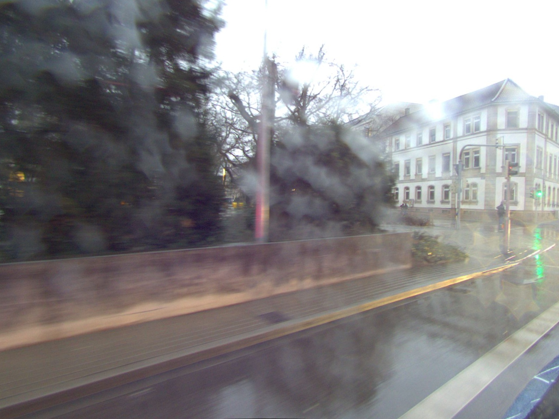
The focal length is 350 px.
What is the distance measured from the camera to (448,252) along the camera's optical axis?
938cm

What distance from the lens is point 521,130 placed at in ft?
121

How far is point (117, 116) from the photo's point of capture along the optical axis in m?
5.37

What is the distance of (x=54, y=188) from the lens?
194 inches

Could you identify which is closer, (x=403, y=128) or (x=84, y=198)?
(x=84, y=198)

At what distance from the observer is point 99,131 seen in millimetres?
5237

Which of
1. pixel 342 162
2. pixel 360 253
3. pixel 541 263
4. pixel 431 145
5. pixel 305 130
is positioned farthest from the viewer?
pixel 431 145

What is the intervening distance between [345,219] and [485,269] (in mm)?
3640

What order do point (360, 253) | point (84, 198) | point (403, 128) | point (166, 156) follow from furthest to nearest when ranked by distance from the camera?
point (403, 128) → point (360, 253) → point (166, 156) → point (84, 198)

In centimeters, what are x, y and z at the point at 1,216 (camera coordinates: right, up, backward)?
(-431, -10, -524)

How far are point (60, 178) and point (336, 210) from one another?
18.0ft

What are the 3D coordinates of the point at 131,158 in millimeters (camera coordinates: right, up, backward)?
(-2425, 805, -5568)

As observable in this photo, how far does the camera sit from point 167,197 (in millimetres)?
5877

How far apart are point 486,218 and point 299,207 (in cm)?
3766

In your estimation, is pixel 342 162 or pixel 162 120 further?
pixel 342 162

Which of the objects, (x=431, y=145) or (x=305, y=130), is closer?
(x=305, y=130)

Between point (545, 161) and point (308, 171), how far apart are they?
42269 mm

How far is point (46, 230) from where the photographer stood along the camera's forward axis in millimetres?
5163

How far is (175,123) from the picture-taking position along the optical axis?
631cm

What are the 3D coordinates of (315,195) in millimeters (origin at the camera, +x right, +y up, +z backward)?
(799, 304, -7808)

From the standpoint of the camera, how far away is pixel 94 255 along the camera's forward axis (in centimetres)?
538

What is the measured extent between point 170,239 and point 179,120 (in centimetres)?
213

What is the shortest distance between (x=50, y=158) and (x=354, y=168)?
6.17 meters
